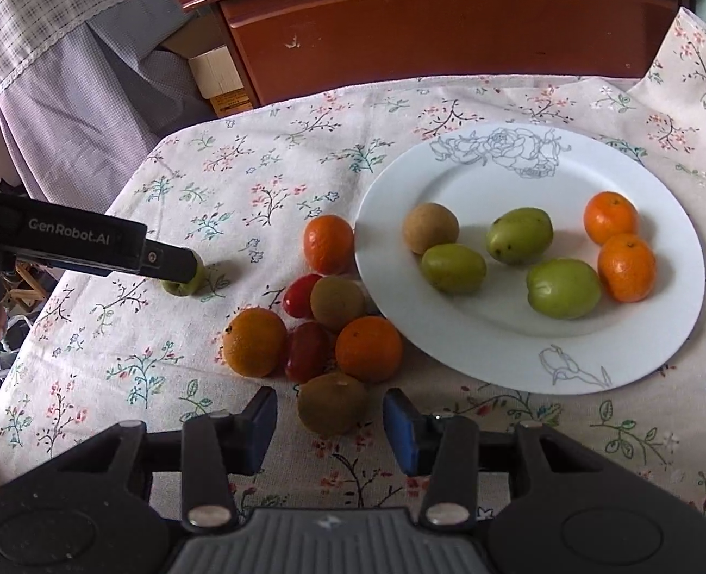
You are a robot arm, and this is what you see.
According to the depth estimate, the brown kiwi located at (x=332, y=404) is 15.6 centimeters from the camera.
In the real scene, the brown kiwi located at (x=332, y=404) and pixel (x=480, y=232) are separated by 13.1 centimeters, point to point.
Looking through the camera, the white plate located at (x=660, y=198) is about 19.7 centimeters away.
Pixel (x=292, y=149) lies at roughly 33.4 centimeters from the camera.
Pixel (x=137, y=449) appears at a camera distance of 7.1 centimeters.
